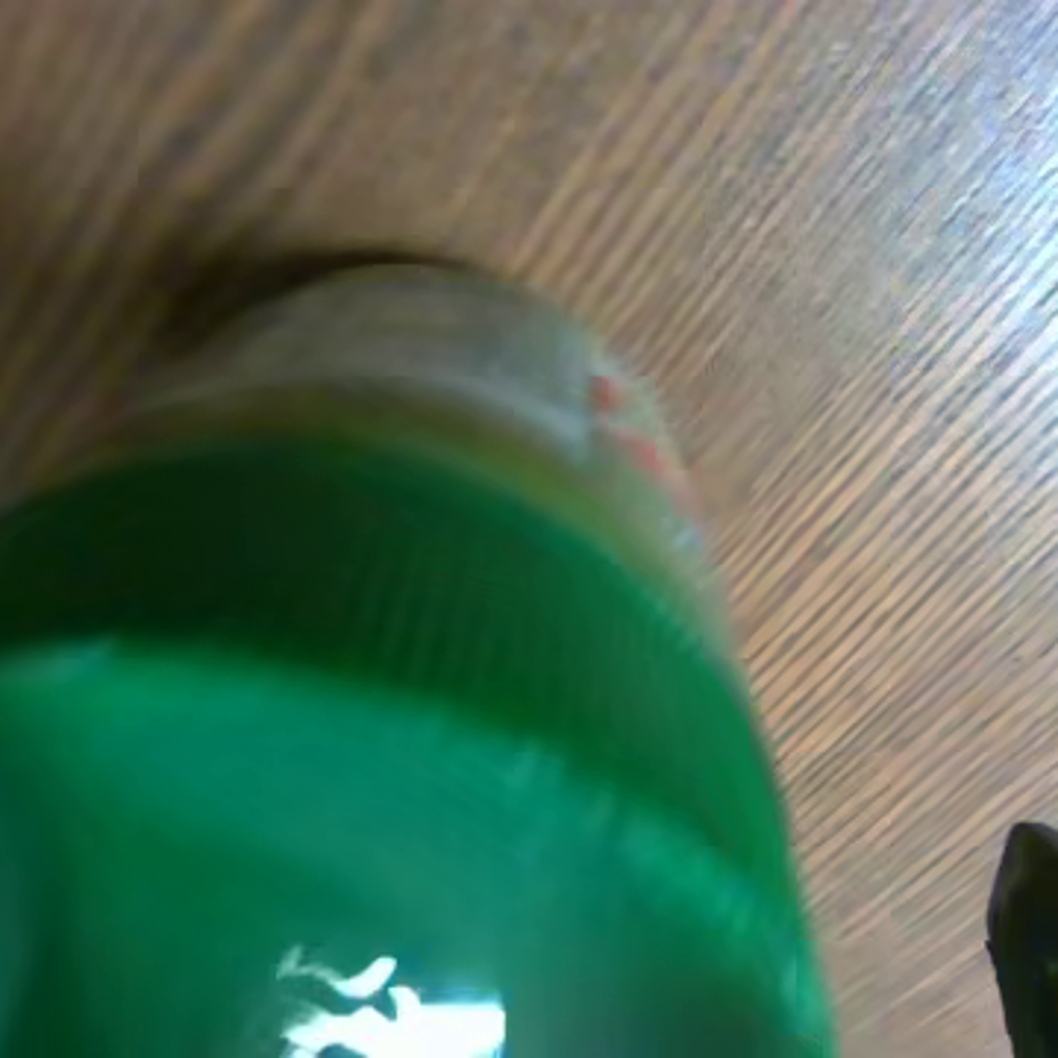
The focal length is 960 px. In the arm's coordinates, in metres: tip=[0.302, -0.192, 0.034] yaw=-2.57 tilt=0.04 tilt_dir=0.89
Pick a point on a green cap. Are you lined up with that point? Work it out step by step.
Green cap: at (224, 768)
Going straight down, the gripper lands at: (519, 636)
Error right in the image ≈ -0.010 m
Error up in the image ≈ 0.044 m, after correcting for the viewing angle (in raw pixels, the point is below the landing spot)
Image right, in the arm's axes = (cos(yaw), sin(yaw)) = (cos(-2.57), sin(-2.57)) = (-0.841, -0.541)
Image up, in the arm's axes = (-sin(yaw), cos(yaw)) = (0.541, -0.841)
Move = error right × image right + error up × image up = -0.010 × (-0.841, -0.541) + 0.044 × (0.541, -0.841) = (0.032, -0.032) m
Target = tip + move = (0.302, -0.192) + (0.032, -0.032) = (0.334, -0.224) m
Distance to move = √(0.032² + (-0.032)²) = 0.045 m
Lined up (within 0.02 m)? 0.045 ≥ 0.02, so no
